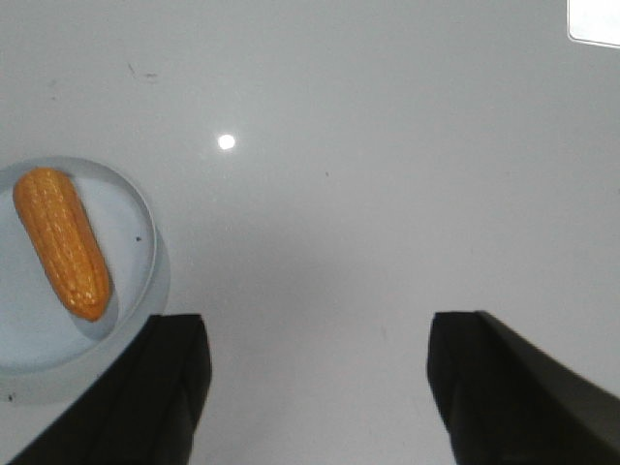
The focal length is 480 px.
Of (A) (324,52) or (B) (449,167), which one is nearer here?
(B) (449,167)

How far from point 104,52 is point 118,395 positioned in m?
0.467

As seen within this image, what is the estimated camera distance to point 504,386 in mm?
86

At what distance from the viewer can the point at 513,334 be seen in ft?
0.312

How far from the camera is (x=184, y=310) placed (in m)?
0.385

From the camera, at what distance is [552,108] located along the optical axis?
18.06 inches

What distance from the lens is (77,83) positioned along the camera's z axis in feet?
1.507

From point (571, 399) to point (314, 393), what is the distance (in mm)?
309

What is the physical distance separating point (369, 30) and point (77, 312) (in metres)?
0.375

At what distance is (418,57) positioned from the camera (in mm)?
478

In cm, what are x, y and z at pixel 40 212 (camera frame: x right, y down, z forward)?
(-20.2, -0.7, 36.5)

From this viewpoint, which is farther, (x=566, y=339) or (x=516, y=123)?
(x=516, y=123)

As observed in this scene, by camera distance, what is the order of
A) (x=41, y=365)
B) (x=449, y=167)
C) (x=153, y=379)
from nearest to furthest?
(x=153, y=379)
(x=41, y=365)
(x=449, y=167)

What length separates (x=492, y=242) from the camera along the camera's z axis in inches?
16.11

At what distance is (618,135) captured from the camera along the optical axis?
0.449 meters

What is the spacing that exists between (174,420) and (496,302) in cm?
35.6

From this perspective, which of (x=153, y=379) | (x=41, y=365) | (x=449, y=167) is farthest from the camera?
(x=449, y=167)

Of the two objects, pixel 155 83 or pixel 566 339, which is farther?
pixel 155 83

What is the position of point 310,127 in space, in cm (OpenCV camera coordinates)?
(0.3, -8.8, 44.7)

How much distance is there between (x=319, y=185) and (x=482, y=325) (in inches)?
13.02

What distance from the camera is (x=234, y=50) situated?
476 millimetres

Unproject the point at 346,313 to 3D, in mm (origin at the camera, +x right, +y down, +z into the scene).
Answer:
(32, 74, 386)

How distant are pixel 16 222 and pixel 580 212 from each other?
0.485 meters
